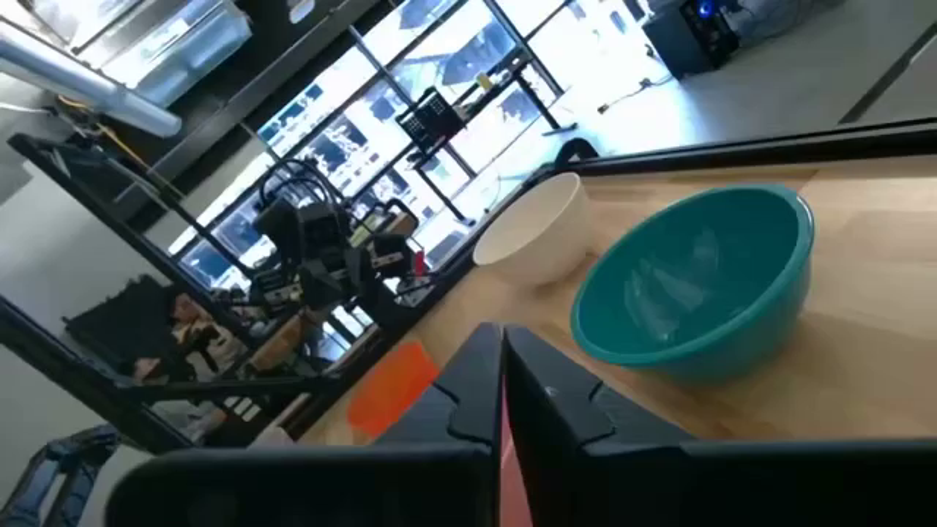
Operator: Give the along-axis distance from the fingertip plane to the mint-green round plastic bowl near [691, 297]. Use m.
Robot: 0.216 m
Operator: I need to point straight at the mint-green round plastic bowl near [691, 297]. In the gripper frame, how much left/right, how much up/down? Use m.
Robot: right 0.150 m, down 0.089 m
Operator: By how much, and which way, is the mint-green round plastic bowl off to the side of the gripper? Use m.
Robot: right 0.150 m
